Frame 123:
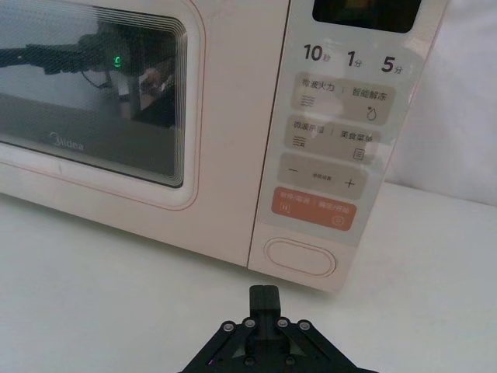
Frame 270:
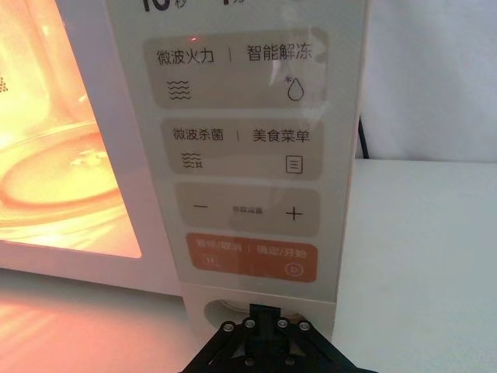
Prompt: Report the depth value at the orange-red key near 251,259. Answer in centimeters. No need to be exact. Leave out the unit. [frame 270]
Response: 14

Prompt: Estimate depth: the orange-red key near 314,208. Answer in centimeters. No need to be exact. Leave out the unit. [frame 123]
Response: 22

